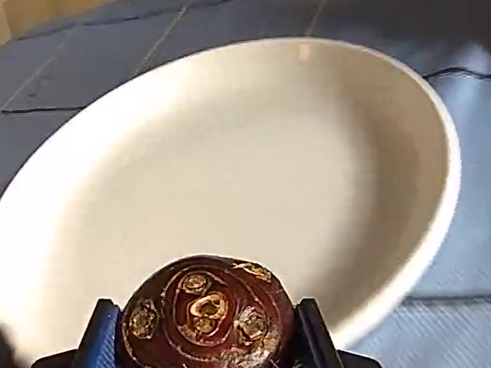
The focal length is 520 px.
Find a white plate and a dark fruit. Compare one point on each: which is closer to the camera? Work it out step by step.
White plate: at (311, 160), depth ≈ 28.5 cm
Dark fruit: at (203, 344), depth ≈ 10.5 cm
Depths: 10.5 < 28.5
Closer: dark fruit
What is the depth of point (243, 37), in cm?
44.0
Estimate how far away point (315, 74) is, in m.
0.32
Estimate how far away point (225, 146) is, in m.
0.32
